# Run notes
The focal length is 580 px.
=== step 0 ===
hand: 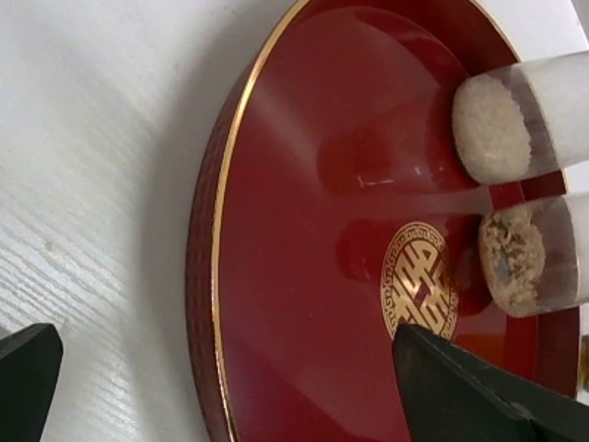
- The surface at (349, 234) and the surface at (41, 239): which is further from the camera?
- It's the surface at (349, 234).
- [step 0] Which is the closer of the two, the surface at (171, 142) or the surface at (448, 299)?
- That would be the surface at (171, 142).
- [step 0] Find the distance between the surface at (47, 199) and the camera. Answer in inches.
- Roughly 6.5in.
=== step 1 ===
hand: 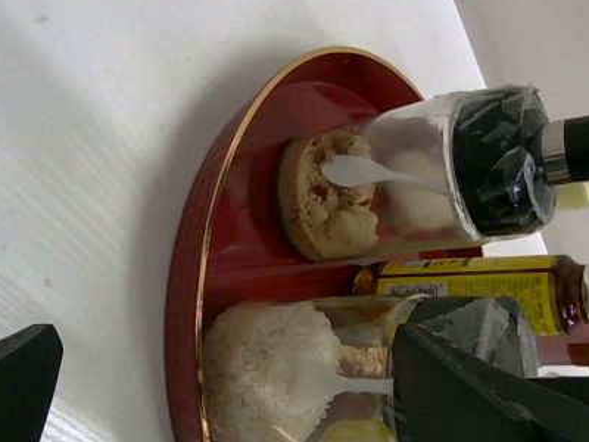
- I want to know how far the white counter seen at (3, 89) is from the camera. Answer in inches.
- Depth: 6.9in.
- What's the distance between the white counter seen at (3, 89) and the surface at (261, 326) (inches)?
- approx 4.7in
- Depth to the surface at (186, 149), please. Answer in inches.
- Roughly 9.3in.
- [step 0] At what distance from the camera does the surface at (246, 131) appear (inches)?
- I'd say 8.7in.
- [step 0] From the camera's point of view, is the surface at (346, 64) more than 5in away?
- Yes
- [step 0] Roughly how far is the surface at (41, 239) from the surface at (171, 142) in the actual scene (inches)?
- Around 2.3in.
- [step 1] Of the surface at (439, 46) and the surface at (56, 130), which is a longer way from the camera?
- The surface at (439, 46).
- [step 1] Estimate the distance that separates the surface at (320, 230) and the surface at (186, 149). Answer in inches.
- About 3.0in apart.
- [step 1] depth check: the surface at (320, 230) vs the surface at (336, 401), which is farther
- The surface at (320, 230) is the more distant one.
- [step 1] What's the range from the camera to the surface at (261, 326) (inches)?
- Close to 8.5in.
